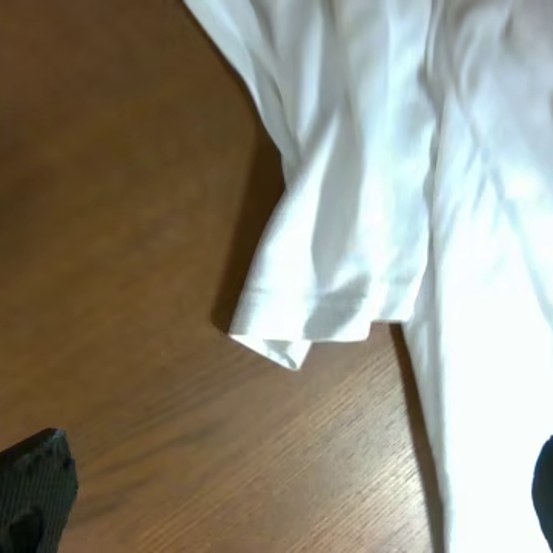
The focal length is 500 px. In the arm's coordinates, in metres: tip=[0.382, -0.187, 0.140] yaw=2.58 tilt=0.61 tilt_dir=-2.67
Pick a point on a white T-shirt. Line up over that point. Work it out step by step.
White T-shirt: at (412, 91)
Going straight down, the gripper lands at: (201, 375)
Gap right in the picture: about 0.096 m
Gap up in the picture: about 0.140 m
Picture right, in the arm's axes = (cos(yaw), sin(yaw)) = (cos(2.58), sin(2.58)) = (-0.846, 0.533)
Picture up, in the arm's axes = (-sin(yaw), cos(yaw)) = (-0.533, -0.846)
Move = gap right * picture right + gap up * picture up = 0.096 * (-0.846, 0.533) + 0.140 * (-0.533, -0.846) = (-0.156, -0.067) m
New position = tip + move = (0.382, -0.187) + (-0.156, -0.067) = (0.226, -0.254) m
Distance to move = sqrt((-0.156)^2 + (-0.067)^2) = 0.170 m
Lined up before the move (within 0.02 m)? 0.170 >= 0.02, so no
